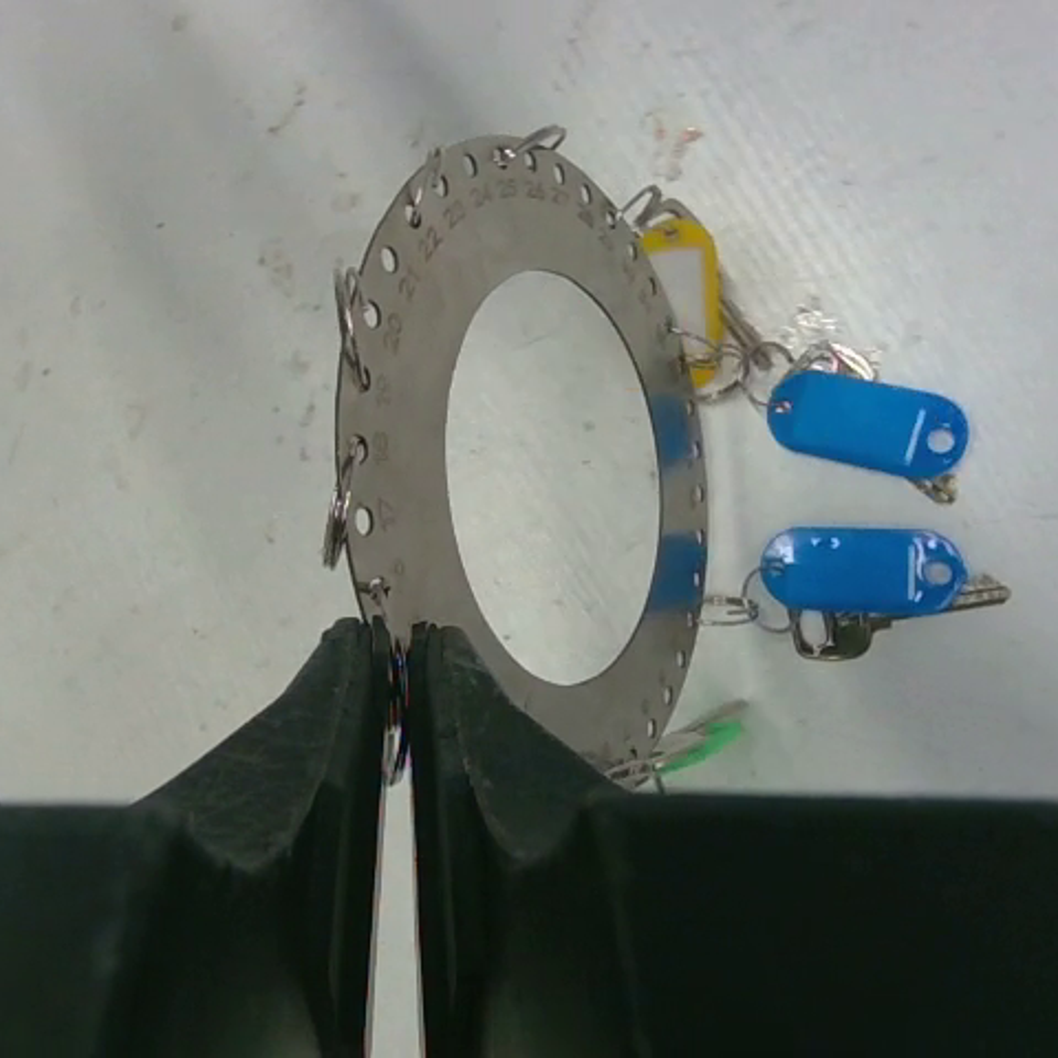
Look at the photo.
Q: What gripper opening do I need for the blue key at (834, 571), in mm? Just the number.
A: 22
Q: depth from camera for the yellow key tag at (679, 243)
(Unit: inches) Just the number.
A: 10.4
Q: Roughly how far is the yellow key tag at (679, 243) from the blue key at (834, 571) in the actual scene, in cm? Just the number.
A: 9.8
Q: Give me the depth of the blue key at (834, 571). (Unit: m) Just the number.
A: 0.250
